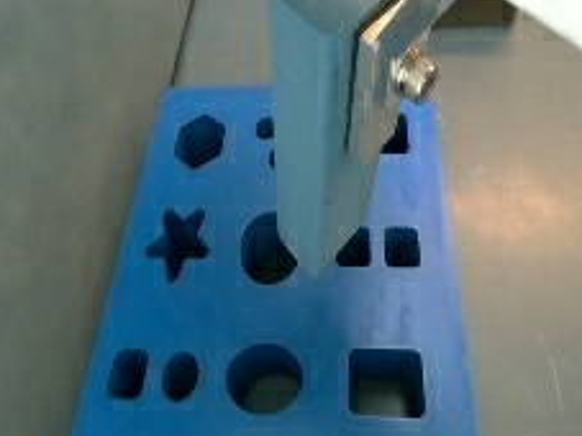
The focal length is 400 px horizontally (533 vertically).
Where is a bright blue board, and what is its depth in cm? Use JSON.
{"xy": [406, 434], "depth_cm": 22.0}
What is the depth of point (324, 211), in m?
0.159
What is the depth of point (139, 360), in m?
0.257
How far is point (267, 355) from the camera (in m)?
0.259
